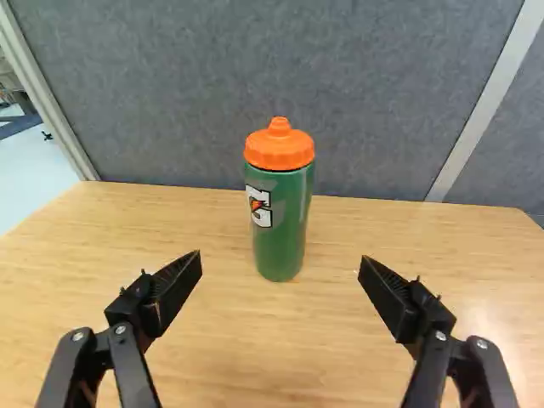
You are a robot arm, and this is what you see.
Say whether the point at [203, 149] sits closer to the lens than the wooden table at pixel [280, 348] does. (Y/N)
N.

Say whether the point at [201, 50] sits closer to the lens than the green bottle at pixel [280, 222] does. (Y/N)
N.

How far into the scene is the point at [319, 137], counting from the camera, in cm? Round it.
Roughly 41 centimetres.

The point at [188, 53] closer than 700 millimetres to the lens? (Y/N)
Y.

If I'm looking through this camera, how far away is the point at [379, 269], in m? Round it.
Roughly 0.15 metres.

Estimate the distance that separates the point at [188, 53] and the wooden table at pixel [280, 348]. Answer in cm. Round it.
Roughly 47 centimetres.

